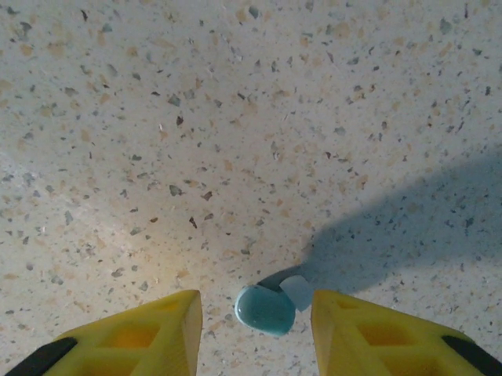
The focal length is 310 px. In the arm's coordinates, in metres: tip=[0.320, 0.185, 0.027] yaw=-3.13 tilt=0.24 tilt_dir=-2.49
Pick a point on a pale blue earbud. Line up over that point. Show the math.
Pale blue earbud: at (266, 309)
Going straight down, the gripper lands at: (248, 278)
Offset right in the image: about 0.005 m
Offset up in the image: about -0.008 m
Image right, in the arm's axes = (cos(yaw), sin(yaw)) = (cos(-3.13), sin(-3.13)) = (-1.000, -0.012)
Image up, in the arm's axes = (-sin(yaw), cos(yaw)) = (0.012, -1.000)
Move = offset right * image right + offset up * image up = 0.005 * (-1.000, -0.012) + (-0.008) * (0.012, -1.000) = (-0.005, 0.008) m
Target = tip + move = (0.320, 0.185) + (-0.005, 0.008) = (0.315, 0.193) m
Length of the move = sqrt((-0.005)^2 + 0.008^2) = 0.009 m
Lined up to begin with (within 0.02 m)? 0.009 < 0.02, so yes
